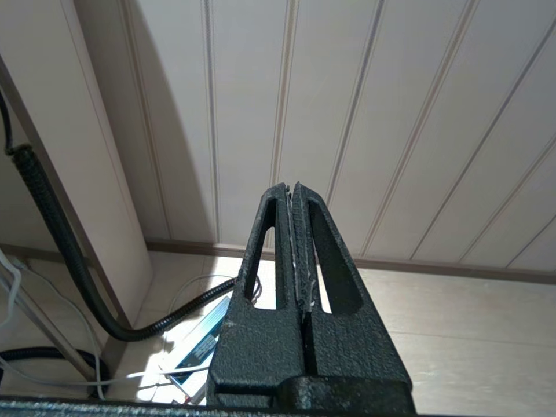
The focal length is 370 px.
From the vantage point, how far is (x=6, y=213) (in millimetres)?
841

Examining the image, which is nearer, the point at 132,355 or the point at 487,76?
the point at 487,76

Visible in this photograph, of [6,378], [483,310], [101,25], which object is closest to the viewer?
[101,25]

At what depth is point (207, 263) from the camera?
98.2 centimetres

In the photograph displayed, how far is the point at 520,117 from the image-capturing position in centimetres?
63.3

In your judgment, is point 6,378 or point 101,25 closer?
point 101,25

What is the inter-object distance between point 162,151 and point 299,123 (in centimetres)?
28.9

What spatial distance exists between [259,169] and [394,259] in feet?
1.465

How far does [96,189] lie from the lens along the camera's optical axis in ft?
1.979

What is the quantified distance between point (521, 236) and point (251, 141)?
0.650m

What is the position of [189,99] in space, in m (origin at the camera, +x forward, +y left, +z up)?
(0.655, 0.161, 0.195)

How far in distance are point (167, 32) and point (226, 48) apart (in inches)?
3.67

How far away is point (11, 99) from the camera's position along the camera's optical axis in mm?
388

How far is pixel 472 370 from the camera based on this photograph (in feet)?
2.710

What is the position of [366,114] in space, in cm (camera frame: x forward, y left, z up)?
(65.1, -15.0, 16.2)

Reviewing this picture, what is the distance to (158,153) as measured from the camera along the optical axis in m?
0.758

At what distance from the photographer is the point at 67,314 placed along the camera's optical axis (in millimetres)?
857

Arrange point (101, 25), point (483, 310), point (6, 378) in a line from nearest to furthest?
point (101, 25) < point (6, 378) < point (483, 310)

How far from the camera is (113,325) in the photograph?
2.281 feet

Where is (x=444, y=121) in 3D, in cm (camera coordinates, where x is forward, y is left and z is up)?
(65.0, -28.2, 14.8)

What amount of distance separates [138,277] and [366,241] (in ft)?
1.803

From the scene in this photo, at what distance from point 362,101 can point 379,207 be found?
0.274 metres

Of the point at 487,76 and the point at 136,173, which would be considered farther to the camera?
the point at 136,173
